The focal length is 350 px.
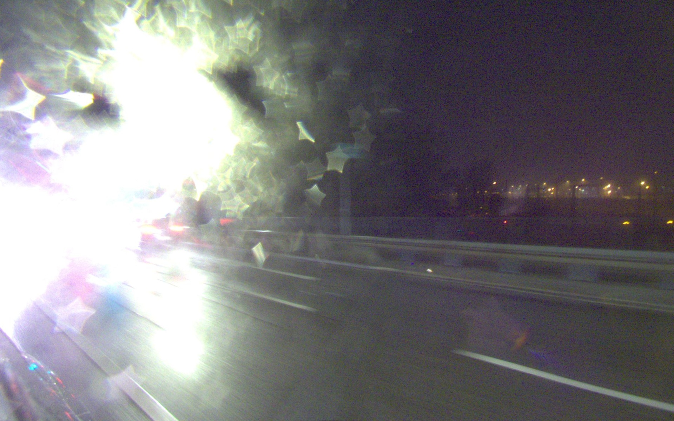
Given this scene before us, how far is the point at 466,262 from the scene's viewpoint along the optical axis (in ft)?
28.8

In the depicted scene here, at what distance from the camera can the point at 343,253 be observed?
1084 centimetres

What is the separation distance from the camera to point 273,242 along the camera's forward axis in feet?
48.1

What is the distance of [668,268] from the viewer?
5726mm

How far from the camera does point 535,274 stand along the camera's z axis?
7.21 m

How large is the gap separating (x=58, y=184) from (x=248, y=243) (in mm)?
67667

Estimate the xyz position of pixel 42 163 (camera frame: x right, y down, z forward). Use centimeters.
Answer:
(-5161, -791, 6249)

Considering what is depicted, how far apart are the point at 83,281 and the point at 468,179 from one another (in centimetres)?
6961

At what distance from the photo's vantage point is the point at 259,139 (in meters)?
31.4

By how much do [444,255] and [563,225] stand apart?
3119mm

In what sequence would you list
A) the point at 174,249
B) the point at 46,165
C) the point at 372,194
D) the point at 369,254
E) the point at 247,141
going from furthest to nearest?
the point at 46,165
the point at 247,141
the point at 372,194
the point at 174,249
the point at 369,254

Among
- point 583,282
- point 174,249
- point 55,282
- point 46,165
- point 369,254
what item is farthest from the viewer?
point 46,165

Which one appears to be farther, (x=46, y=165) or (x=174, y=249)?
(x=46, y=165)

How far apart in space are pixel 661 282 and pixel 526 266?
91.5 inches

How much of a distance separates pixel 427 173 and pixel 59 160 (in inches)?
2559

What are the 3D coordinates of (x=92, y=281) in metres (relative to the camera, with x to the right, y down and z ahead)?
(-5.45, 1.61, 7.99)

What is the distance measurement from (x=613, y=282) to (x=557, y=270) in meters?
1.21

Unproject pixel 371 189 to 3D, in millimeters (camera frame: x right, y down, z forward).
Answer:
(2486, -1198, 22097)

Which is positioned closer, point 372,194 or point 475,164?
point 372,194

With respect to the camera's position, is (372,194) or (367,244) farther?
(372,194)

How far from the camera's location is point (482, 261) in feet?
28.9

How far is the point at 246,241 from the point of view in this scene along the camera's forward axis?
1544 centimetres

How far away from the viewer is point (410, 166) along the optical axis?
78.3 feet
